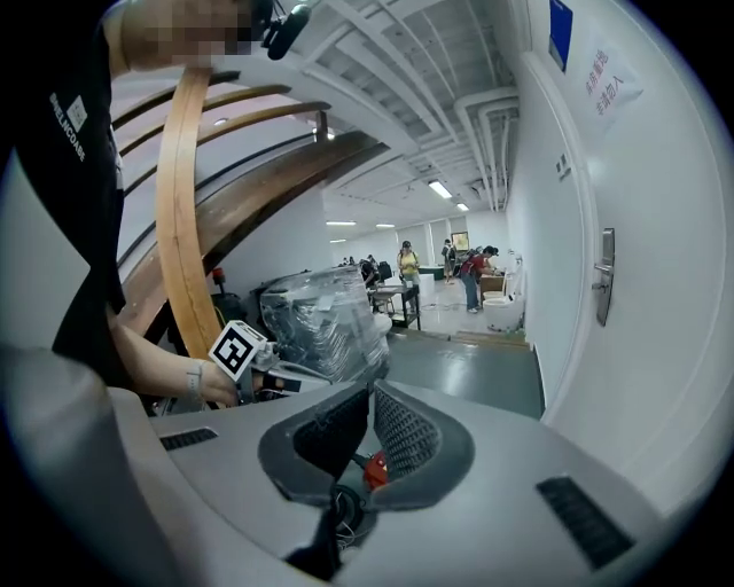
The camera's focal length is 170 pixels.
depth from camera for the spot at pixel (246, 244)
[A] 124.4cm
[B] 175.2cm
[B] 175.2cm
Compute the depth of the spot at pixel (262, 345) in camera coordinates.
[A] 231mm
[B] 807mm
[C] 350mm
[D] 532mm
[A] 231mm
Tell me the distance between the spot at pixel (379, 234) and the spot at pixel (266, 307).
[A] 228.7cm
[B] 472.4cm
[B] 472.4cm
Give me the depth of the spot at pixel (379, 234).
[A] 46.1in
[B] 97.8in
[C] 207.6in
[C] 207.6in
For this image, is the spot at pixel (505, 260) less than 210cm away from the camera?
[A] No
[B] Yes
[A] No
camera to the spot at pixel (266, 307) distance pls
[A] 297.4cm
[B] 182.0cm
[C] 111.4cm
[C] 111.4cm
